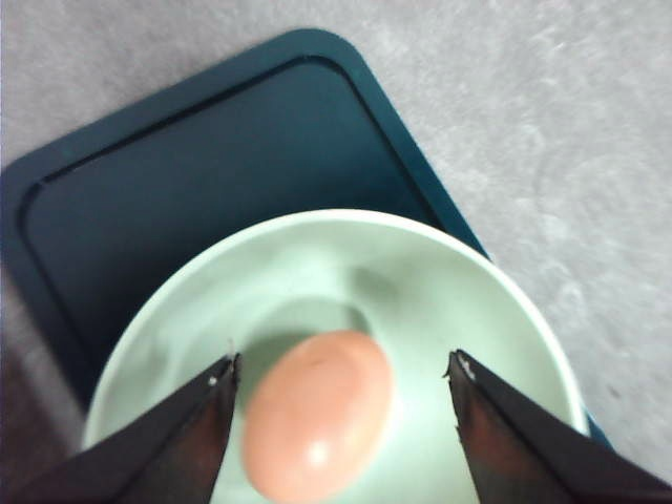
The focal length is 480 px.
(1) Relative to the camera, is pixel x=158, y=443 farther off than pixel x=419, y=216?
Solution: no
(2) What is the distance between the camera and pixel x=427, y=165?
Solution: roughly 208mm
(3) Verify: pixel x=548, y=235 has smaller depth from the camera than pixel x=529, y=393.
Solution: no
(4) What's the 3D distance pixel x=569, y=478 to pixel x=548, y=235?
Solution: roughly 158mm
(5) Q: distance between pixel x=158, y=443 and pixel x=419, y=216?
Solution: roughly 148mm
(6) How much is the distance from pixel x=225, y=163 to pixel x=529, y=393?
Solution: roughly 146mm
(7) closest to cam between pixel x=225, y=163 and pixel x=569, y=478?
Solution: pixel x=569, y=478
